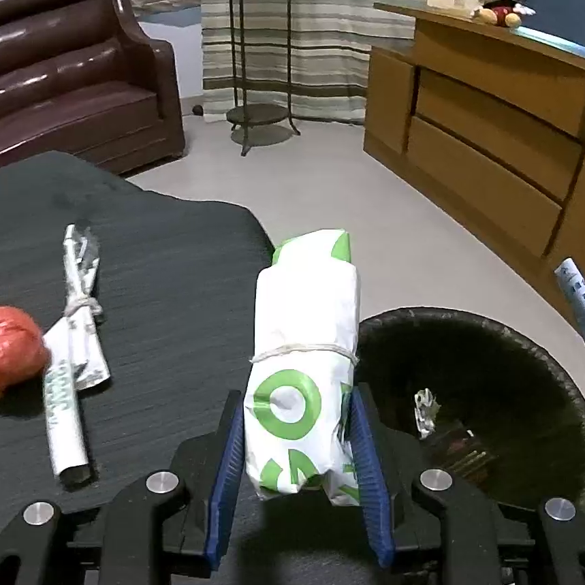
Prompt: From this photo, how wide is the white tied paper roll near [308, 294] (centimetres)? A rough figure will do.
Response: 3 centimeters

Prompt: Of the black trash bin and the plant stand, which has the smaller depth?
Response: the black trash bin

